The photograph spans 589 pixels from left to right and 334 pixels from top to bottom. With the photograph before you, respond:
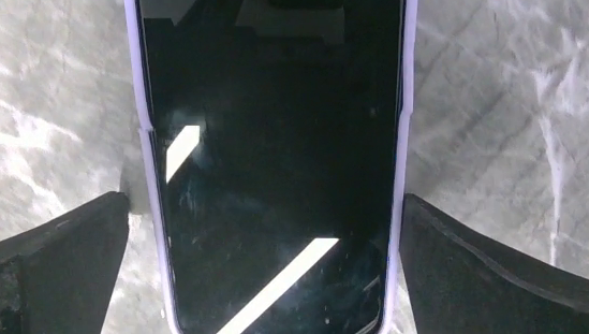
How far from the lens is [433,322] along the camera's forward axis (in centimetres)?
11.2

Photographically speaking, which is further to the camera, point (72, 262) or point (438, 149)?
point (438, 149)

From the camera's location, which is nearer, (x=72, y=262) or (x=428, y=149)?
(x=72, y=262)

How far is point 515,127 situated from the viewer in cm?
14.5

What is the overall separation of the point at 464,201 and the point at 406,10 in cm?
6.7

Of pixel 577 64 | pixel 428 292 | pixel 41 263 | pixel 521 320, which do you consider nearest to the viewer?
pixel 521 320

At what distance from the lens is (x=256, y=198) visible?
5.61 inches

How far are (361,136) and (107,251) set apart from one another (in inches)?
3.12

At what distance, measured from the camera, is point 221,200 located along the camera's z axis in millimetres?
142

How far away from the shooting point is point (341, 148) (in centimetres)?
13.7

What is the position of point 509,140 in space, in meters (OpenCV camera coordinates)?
(0.067, -0.008, 0.147)

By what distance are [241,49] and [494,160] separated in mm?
86

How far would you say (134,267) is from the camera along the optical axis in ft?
0.533

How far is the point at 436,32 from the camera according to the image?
0.435 feet

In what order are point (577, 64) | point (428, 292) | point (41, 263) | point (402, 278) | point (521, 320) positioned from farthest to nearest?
point (402, 278) → point (577, 64) → point (428, 292) → point (41, 263) → point (521, 320)

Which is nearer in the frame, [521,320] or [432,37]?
[521,320]

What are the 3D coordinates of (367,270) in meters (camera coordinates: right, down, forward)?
(0.023, 0.033, 0.153)

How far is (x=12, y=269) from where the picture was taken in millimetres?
85

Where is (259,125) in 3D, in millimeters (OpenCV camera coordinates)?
(-10, -12, 133)

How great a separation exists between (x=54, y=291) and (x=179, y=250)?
0.051 m

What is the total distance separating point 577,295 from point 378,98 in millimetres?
73

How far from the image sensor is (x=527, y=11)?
131 millimetres

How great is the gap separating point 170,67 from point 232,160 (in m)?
0.032
